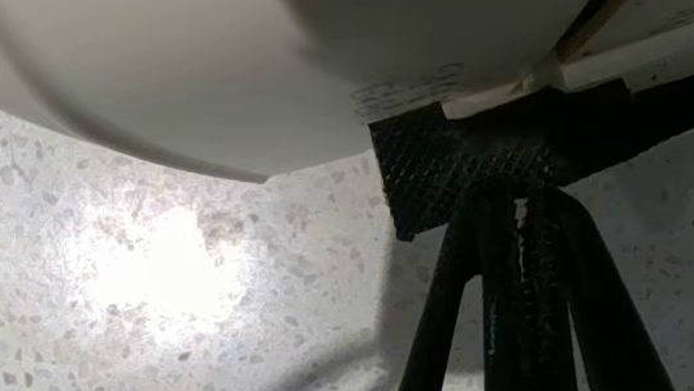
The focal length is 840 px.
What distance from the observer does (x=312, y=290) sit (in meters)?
0.227

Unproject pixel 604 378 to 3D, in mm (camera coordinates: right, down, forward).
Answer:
(29, 20, 89)

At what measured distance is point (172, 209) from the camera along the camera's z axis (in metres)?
0.226

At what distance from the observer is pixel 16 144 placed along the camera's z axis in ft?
0.744

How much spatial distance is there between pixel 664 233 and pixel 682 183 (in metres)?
0.014

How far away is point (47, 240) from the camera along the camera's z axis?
0.228m

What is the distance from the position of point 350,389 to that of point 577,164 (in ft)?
0.431

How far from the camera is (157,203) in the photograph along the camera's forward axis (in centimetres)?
22.6

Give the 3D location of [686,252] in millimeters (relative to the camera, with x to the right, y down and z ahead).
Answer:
(94, 16, 224)

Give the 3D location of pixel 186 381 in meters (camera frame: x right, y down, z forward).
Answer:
(-0.043, 0.050, 0.230)

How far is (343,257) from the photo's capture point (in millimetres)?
226

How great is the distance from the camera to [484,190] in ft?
0.372

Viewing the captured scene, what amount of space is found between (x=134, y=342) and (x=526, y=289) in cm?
15.3

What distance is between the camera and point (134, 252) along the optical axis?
22.8cm

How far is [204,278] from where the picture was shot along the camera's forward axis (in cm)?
22.7
